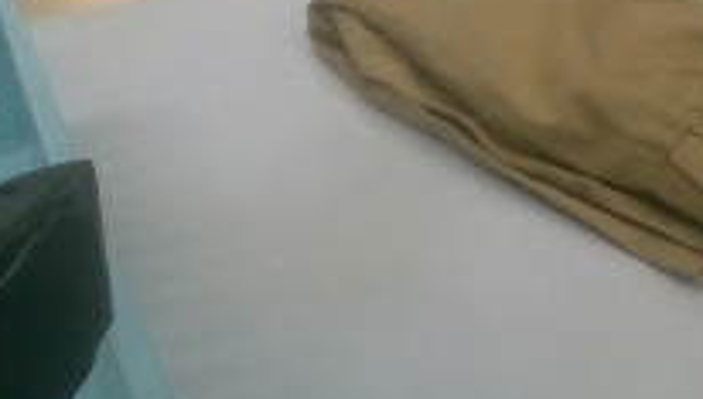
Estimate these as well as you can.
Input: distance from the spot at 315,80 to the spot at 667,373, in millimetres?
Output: 200 millimetres
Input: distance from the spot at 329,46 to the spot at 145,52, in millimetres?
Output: 92 millimetres
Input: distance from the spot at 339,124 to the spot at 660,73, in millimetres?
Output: 133 millimetres
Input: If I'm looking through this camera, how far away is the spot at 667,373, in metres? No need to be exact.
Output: 0.21 metres
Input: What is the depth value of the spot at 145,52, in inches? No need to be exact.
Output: 14 inches
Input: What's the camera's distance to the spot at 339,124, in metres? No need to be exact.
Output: 0.32 metres
